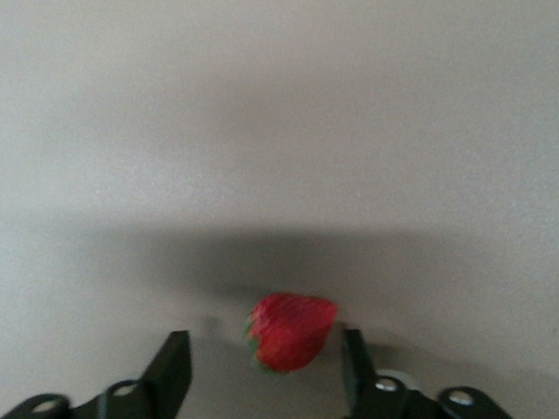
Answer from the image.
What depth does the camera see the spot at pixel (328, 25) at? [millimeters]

174 millimeters.

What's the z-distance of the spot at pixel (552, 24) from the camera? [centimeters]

13.7 centimeters.

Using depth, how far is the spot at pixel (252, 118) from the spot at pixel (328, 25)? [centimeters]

5.4 centimeters.

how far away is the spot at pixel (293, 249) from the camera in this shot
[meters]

0.175 meters.

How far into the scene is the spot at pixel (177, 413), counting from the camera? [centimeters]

13.8 centimeters.

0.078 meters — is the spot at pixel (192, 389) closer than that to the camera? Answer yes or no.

No.

